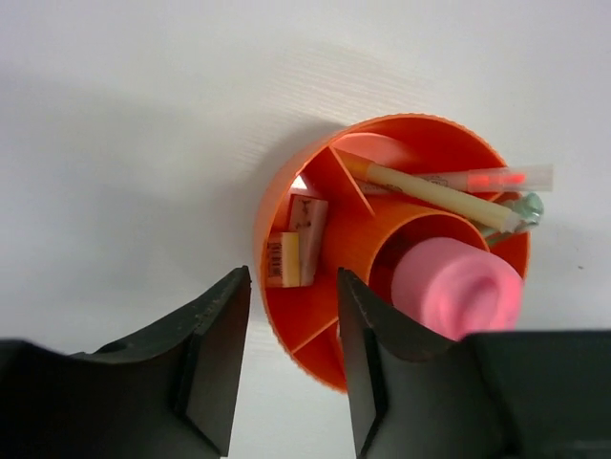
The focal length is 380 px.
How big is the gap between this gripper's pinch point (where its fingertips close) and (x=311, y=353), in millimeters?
74

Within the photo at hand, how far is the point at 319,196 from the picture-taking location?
0.232 m

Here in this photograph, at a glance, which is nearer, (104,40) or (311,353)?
(311,353)

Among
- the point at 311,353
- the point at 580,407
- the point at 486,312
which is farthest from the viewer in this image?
the point at 311,353

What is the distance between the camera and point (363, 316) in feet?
0.307

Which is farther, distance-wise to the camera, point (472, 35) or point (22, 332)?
point (472, 35)

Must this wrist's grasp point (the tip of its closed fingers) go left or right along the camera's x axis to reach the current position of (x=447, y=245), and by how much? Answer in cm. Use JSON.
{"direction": "right", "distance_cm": 6.1}

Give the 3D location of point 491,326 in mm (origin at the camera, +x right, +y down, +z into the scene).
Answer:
(68, 36, 139)

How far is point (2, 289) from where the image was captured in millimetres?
235

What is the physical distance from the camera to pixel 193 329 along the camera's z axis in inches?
3.39

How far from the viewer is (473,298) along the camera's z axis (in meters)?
0.134

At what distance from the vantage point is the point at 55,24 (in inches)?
8.58

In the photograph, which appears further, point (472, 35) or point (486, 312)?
point (472, 35)

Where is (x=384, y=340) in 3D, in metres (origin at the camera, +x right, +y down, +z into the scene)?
(0.015, 0.023, 0.076)

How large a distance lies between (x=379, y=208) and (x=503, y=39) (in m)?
0.199

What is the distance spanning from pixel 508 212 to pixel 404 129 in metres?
0.070

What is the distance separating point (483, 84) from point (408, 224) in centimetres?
17.8

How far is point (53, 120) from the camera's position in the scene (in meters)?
0.226

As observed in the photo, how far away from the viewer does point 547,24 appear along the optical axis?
0.288 m

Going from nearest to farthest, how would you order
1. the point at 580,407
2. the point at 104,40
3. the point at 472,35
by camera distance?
the point at 580,407, the point at 104,40, the point at 472,35

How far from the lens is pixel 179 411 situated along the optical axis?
68 mm

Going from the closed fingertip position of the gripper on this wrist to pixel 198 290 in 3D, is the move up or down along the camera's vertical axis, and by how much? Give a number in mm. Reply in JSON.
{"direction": "down", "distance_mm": 24}

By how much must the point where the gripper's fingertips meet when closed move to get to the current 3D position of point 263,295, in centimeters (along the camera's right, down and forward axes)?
(-1.5, 1.3, 3.0)

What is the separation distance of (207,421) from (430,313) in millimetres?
86

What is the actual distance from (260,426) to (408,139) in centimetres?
23.9

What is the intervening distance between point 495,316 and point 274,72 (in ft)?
0.656

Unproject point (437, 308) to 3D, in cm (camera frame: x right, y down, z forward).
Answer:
(4.7, 2.9, 13.6)
